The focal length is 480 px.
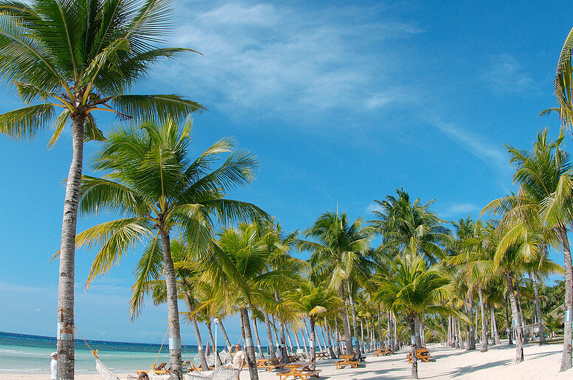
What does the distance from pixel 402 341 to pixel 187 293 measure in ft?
203

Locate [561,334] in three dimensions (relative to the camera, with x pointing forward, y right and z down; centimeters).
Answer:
(4745, 2676, 1414)

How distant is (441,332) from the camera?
225 ft

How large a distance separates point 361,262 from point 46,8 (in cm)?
2300

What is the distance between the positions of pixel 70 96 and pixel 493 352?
23.3 meters

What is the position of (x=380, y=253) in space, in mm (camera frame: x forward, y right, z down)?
(32022, 6232, 4295)

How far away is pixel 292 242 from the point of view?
27669 millimetres

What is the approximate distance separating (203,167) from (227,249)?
342 centimetres

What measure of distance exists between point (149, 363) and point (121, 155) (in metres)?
42.0

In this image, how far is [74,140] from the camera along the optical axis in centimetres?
835

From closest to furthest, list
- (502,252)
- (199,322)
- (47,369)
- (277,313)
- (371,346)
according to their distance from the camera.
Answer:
(502,252)
(277,313)
(199,322)
(47,369)
(371,346)

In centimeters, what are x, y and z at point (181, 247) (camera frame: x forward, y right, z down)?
(1640, -368, 200)

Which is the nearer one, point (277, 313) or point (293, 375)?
point (293, 375)

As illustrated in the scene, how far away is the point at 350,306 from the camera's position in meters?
31.3

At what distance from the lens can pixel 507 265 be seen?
70.3 feet

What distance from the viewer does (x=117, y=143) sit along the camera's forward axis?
34.4 feet

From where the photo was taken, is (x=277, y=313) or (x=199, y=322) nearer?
(x=277, y=313)

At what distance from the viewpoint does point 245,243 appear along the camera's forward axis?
14.3 metres

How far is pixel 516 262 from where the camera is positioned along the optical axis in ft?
71.1

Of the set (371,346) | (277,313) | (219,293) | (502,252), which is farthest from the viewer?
(371,346)

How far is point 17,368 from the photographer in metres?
29.5

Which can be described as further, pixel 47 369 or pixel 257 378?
pixel 47 369

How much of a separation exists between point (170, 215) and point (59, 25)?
457 centimetres
